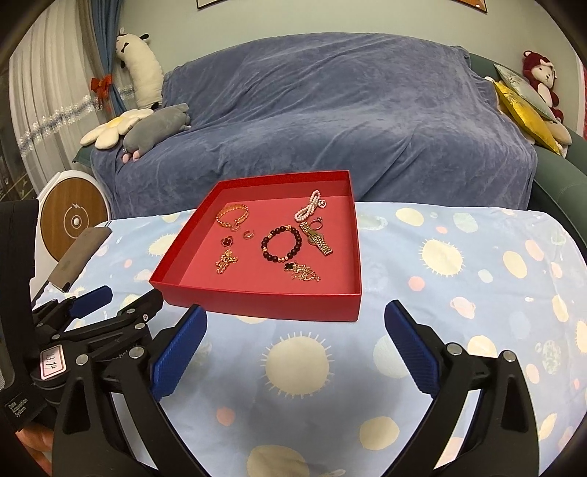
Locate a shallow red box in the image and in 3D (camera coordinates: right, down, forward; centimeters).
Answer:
[256,302], at (-3.6, 6.3, 21.2)

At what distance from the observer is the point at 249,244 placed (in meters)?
0.33

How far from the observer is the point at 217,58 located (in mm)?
1042

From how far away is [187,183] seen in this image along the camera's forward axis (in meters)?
0.85

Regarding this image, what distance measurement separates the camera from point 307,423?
0.14 meters

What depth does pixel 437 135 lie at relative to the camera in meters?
0.63

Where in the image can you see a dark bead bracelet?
(281, 244)

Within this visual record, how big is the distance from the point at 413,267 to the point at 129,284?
420mm

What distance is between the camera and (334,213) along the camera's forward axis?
0.35 m

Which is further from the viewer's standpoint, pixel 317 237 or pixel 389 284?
pixel 317 237

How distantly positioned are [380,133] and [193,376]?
0.81 metres

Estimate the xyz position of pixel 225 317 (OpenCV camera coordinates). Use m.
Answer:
(-0.078, 0.091, 0.240)

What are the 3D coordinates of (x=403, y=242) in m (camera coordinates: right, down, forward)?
(0.153, 0.006, 0.289)

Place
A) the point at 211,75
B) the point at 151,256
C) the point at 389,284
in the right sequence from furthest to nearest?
the point at 211,75, the point at 151,256, the point at 389,284

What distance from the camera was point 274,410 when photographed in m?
0.16

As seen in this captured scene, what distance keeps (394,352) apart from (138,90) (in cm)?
207.7

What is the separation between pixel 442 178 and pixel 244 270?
74.6 centimetres

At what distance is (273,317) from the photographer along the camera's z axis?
22.9cm

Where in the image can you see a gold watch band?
(318, 240)

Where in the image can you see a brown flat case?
(73, 258)

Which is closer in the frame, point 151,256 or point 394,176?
point 151,256

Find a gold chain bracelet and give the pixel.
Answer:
(232, 217)
